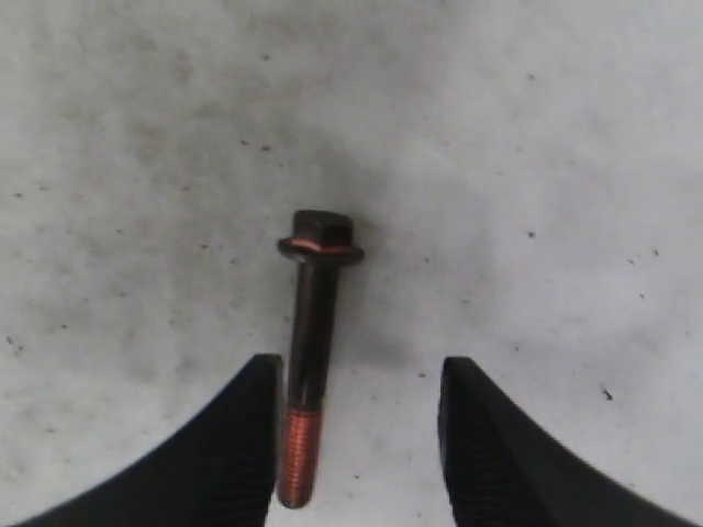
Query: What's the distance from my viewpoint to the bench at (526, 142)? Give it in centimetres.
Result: ~13.5 centimetres.
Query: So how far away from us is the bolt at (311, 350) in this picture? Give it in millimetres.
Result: ~129 millimetres.
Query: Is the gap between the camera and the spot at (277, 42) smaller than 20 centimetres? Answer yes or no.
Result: Yes.
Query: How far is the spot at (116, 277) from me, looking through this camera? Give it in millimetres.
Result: ~136 millimetres.
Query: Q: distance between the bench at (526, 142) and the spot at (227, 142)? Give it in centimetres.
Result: ~7.4 centimetres.
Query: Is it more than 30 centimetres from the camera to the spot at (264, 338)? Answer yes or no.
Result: No.
